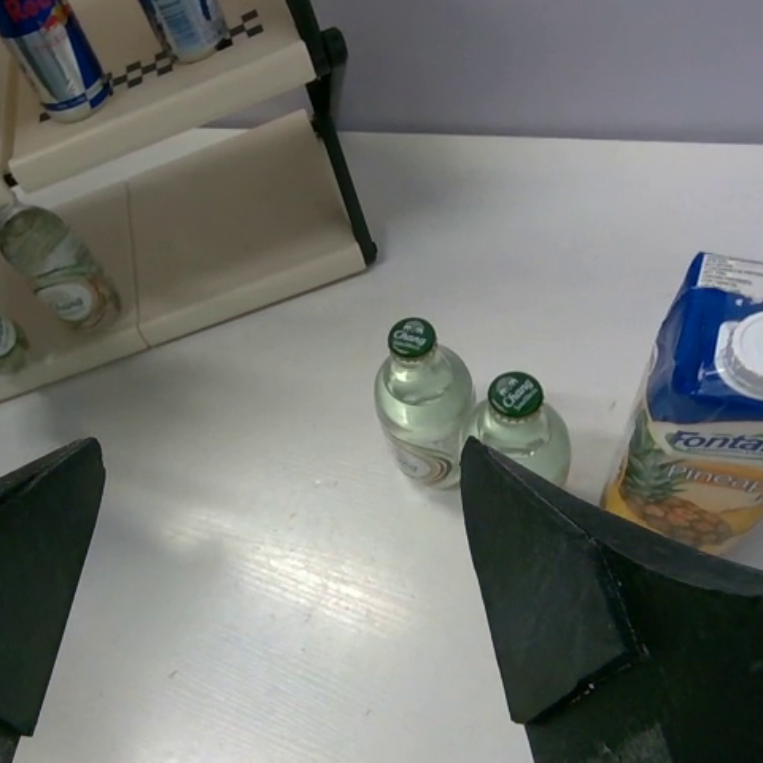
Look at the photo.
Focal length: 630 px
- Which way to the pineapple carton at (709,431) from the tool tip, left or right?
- right
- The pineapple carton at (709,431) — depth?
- around 25.5 cm
